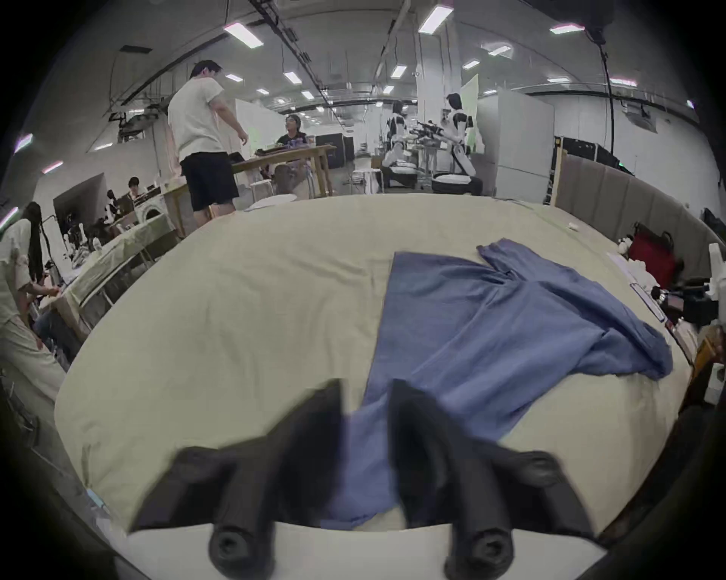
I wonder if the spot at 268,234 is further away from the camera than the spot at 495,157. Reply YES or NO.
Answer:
NO
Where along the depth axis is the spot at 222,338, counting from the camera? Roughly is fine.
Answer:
roughly 27 cm
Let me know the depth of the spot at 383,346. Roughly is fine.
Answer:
roughly 25 cm
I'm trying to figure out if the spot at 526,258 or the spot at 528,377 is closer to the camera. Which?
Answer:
the spot at 528,377
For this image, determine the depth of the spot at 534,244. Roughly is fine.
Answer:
roughly 47 cm
